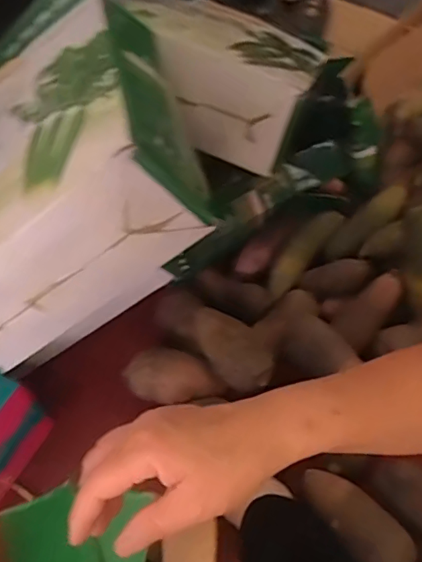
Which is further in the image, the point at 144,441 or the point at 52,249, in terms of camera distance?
the point at 52,249

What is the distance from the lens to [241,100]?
2.603ft

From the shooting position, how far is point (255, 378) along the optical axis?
0.77 meters

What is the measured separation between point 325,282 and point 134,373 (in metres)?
0.35

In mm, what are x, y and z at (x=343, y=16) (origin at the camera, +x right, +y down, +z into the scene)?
(293, -572, 1235)

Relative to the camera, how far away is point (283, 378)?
0.78 m

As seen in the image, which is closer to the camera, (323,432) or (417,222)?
(323,432)

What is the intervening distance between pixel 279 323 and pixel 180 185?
361mm

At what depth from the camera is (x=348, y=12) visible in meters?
1.23

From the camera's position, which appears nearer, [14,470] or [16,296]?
[16,296]

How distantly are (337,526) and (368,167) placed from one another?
636 millimetres

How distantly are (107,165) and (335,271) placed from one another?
50.8 cm

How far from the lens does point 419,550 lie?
23.65 inches

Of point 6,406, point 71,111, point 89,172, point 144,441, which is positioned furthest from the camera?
point 6,406

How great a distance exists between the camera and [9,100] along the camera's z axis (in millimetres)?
636

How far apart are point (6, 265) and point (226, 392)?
1.325ft

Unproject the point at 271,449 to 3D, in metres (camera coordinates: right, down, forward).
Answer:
(0.035, 0.097, 0.294)

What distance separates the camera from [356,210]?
3.153ft

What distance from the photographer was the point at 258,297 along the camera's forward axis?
92.2cm

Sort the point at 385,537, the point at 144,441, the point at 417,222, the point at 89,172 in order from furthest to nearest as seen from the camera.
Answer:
1. the point at 417,222
2. the point at 385,537
3. the point at 89,172
4. the point at 144,441

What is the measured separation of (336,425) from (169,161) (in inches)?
12.56

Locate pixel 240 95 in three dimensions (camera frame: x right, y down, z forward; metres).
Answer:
(0.043, -0.259, 0.792)

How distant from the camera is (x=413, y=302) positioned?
84.1 cm
